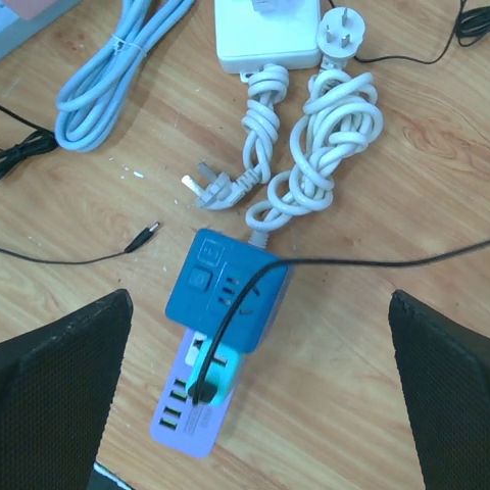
To center on the plug seen at <342, 25>, the arm must translate right.
The gap between the jaw tips and the white adapter seen at <263, 30> is about 0.247m.
Relative to the camera, the plug seen at <342, 25> sits at a depth of 0.305m.
